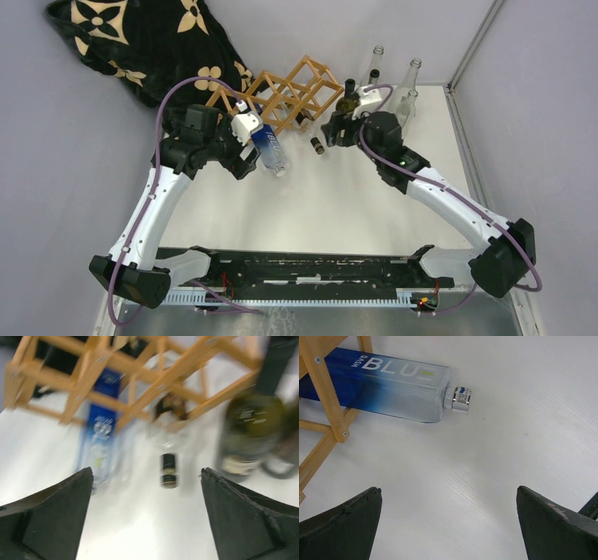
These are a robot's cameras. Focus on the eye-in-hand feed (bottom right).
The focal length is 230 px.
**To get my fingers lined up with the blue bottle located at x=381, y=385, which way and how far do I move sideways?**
0.083 meters to the left.

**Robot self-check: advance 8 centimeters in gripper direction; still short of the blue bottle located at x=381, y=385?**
Yes.

